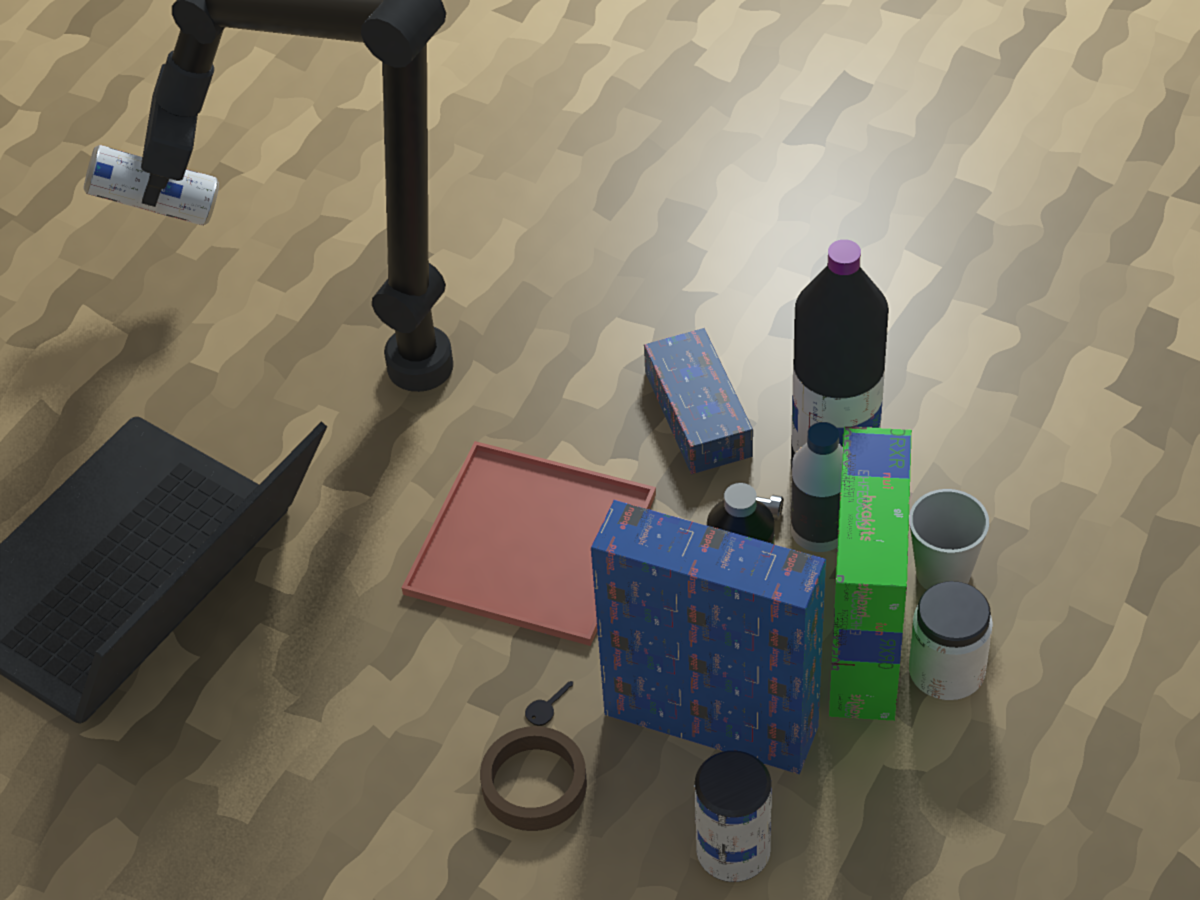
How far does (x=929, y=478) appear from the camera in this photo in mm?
2397

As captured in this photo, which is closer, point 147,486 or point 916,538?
point 916,538

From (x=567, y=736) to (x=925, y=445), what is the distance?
50.3 cm

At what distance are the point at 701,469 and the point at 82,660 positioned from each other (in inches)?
25.10

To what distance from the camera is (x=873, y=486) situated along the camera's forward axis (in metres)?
2.124

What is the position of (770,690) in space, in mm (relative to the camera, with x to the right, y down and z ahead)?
(150, 211, 2098)

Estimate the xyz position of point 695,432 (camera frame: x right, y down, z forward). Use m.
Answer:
(0.096, -0.018, 2.390)

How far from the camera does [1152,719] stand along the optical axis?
2209 mm

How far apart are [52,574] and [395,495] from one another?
1.139ft

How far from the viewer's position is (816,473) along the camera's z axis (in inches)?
89.02

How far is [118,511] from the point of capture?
2.404 m

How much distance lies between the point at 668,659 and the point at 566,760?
16.1 centimetres

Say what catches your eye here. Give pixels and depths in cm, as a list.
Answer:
- laptop (125,558): 236.5 cm
- cup (947,536): 232.0 cm

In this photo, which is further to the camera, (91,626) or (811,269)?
(811,269)

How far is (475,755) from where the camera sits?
7.278 feet

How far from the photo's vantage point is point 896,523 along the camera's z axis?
6.879 ft

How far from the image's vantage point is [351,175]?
270.8 centimetres

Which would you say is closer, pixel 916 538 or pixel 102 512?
pixel 916 538
